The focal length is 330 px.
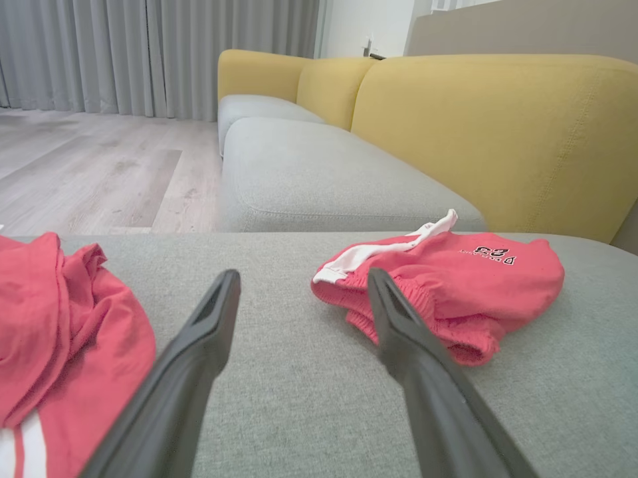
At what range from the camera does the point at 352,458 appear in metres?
0.17

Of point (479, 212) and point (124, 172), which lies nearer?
point (479, 212)

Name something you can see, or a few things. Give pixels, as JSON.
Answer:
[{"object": "shorts", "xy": [474, 286]}]

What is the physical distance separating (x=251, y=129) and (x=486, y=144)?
769mm

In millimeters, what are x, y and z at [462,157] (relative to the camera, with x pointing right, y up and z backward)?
(382, 216, -888)

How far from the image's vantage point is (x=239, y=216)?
60.2 centimetres

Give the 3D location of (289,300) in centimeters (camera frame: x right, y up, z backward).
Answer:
(-2.5, -5.2, -27.3)

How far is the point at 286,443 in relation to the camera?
0.548ft

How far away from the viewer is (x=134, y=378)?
159mm

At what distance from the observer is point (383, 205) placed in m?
0.65

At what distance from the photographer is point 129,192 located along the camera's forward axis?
4.577 ft

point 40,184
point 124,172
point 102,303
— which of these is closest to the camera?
point 102,303

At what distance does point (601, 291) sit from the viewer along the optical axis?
14.65 inches

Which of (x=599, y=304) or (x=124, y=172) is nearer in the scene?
(x=599, y=304)

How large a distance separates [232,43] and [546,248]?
3.50 meters

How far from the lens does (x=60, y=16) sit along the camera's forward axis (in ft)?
8.60

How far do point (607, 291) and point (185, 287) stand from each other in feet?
1.51

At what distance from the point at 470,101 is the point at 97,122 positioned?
9.570 ft
